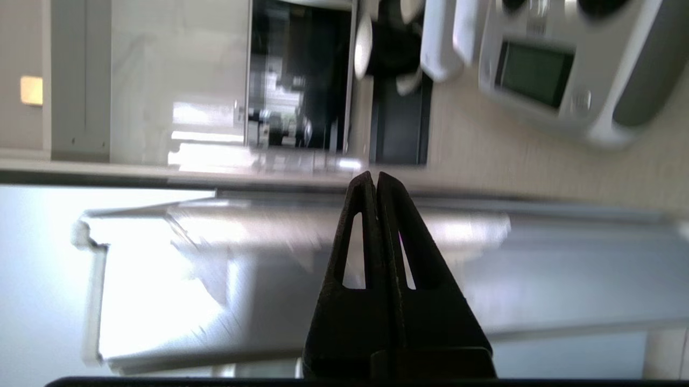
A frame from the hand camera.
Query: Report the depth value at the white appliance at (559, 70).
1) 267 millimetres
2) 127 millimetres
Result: 1
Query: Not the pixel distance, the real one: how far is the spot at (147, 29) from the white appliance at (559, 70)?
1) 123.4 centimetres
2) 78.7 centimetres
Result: 1
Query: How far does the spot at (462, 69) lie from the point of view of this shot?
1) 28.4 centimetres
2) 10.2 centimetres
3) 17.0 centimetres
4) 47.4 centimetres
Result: 4
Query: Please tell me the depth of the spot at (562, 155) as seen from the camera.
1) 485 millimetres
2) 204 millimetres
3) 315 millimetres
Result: 3
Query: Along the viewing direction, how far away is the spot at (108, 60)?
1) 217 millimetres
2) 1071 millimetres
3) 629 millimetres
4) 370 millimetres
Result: 2
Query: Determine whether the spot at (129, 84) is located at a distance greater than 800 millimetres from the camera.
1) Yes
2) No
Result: 1
